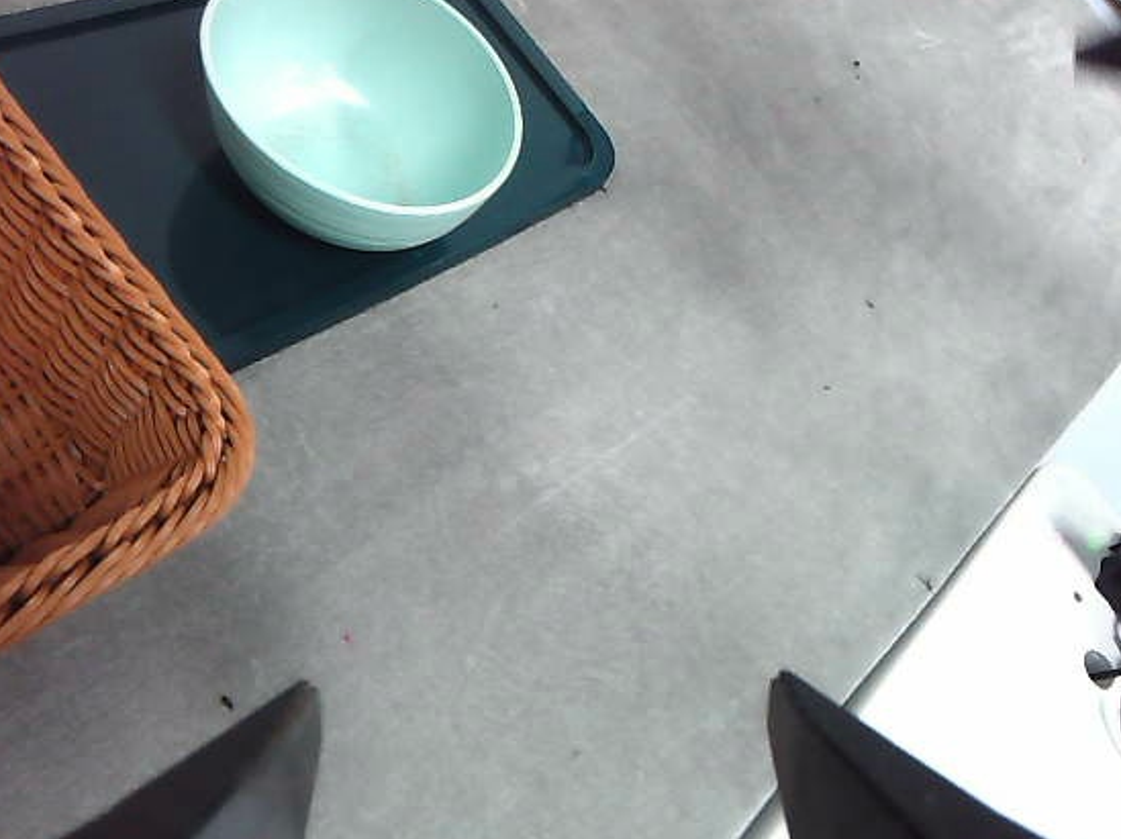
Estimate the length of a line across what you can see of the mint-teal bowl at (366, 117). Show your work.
True size ~ 11.8 cm
Edges: (215, 120), (521, 120)
Size in the image = 521 - 215 = 306 px
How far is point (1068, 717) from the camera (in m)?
0.449
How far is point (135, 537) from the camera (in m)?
0.245
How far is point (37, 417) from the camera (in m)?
0.296
